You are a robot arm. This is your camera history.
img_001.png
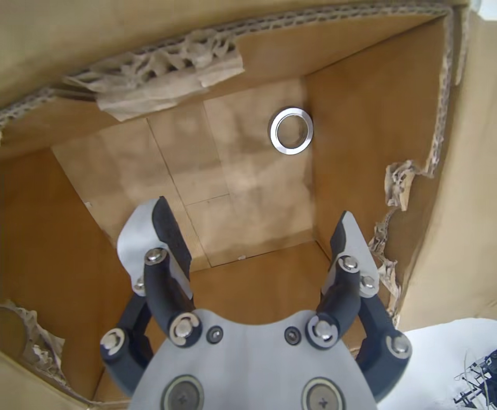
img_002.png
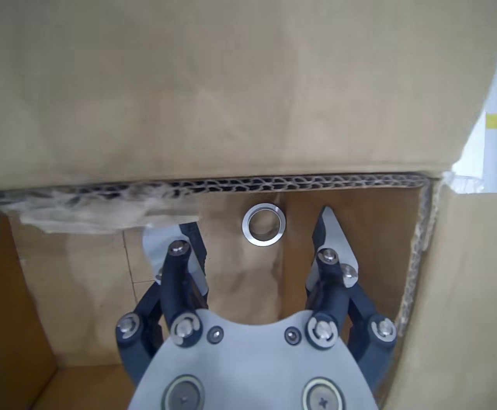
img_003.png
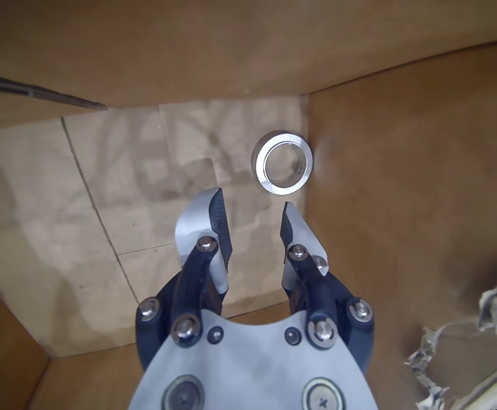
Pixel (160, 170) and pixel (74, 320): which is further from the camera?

pixel (74, 320)

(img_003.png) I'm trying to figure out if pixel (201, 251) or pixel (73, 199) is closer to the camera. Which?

pixel (201, 251)

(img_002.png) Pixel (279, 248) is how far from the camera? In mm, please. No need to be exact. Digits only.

221

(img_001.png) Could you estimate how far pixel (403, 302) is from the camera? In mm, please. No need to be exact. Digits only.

131

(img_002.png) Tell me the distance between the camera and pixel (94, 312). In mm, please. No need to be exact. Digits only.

198

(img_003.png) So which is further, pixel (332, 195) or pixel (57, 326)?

pixel (57, 326)

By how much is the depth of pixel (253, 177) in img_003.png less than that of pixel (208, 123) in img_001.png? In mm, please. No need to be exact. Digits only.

44

